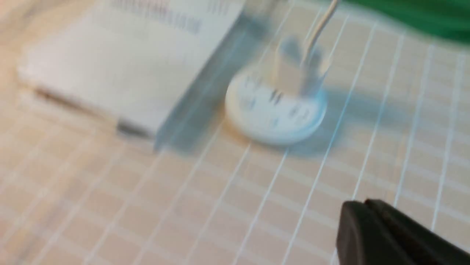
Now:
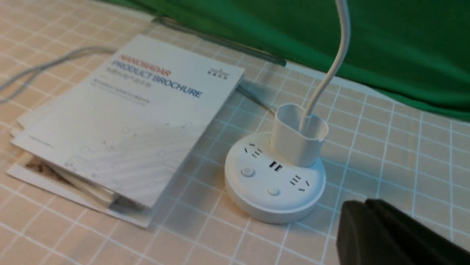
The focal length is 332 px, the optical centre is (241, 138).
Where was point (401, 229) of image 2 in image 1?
on the gripper
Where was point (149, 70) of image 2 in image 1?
out of view
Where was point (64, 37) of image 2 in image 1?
out of view
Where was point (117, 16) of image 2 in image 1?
out of view
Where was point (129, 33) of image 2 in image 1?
out of view
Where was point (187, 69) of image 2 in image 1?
out of view
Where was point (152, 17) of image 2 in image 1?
out of view
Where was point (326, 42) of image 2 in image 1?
out of view
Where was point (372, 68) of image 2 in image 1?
out of view
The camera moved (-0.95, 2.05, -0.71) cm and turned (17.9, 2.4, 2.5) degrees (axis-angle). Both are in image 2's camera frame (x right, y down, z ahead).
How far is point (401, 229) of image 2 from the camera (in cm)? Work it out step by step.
Same point in image 1: it moves with the camera, so can't triangulate
Estimated depth ≈ 9.2 cm
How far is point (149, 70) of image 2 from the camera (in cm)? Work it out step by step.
Same point in image 1: out of view, so can't triangulate
Estimated depth ≈ 53.0 cm
